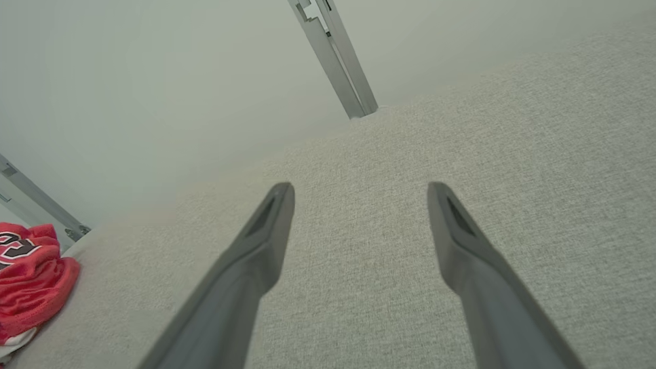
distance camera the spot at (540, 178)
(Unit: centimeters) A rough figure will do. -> The spot at (540, 178) sits about 23 centimeters away.
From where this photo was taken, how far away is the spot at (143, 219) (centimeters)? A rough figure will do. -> About 51 centimeters.
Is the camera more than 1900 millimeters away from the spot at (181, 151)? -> No
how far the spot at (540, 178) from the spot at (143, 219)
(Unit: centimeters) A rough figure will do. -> Close to 51 centimeters.
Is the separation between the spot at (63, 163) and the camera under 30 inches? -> No
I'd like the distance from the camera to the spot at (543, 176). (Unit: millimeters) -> It's roughly 226 millimeters from the lens.
